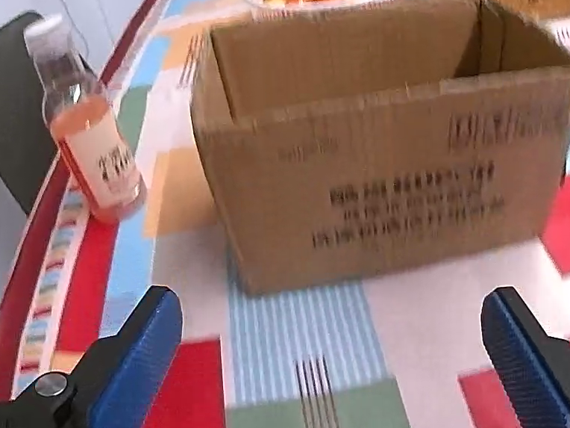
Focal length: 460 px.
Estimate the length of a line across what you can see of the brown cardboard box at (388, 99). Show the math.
Actual span ≈ 20.0 cm
Edges: (374, 7), (414, 265)
Span in the image = √((414 - 374)² + (265 - 7)²) = 261 px
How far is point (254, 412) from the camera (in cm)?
25.7
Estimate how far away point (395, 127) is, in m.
0.24
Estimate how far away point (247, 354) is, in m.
0.29
